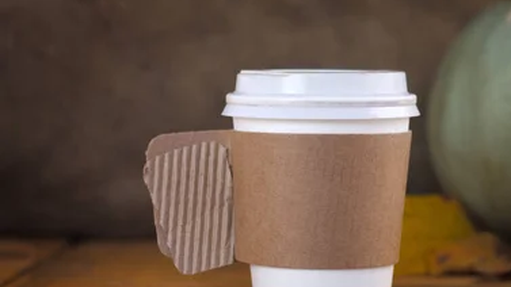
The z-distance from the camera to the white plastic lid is 74.4 centimetres.
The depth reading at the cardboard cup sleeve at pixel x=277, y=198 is 75.2 centimetres.
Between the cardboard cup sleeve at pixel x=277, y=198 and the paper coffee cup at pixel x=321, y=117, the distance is 4.1 centimetres.
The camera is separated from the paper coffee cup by 74.3 centimetres.
